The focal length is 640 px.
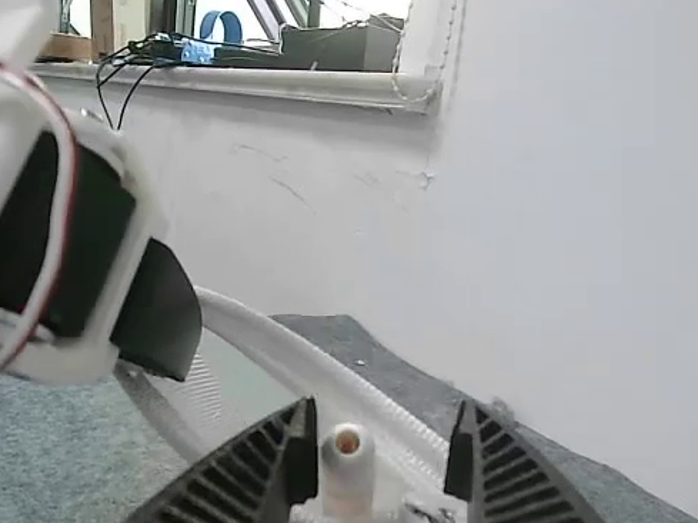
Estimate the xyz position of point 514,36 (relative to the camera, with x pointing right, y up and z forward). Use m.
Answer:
(0.131, 0.177, 0.513)

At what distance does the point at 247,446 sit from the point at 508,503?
44mm

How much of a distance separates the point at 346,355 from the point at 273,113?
1.078 ft

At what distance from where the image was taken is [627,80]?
0.442 metres

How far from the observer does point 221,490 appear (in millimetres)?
98

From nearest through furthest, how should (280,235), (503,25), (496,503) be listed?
1. (496,503)
2. (503,25)
3. (280,235)

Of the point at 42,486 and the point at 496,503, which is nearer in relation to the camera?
the point at 496,503

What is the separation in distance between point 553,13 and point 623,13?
57 mm

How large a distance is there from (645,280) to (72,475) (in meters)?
0.381

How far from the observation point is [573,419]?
0.474 meters

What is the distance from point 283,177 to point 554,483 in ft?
2.303

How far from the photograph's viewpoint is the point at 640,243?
43.5cm

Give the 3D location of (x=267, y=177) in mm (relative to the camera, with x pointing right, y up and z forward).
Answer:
(-101, 103, 805)

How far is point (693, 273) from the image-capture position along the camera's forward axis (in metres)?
0.408

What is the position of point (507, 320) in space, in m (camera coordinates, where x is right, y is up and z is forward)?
(0.130, -0.049, 0.522)

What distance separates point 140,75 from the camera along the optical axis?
1.052m

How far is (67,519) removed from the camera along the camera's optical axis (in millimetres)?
335

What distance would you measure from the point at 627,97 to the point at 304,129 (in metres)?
0.383

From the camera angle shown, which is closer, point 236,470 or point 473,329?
point 236,470

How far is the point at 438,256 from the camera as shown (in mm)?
581

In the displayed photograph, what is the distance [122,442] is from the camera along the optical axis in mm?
406

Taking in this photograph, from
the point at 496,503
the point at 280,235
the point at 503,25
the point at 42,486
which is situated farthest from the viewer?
the point at 280,235
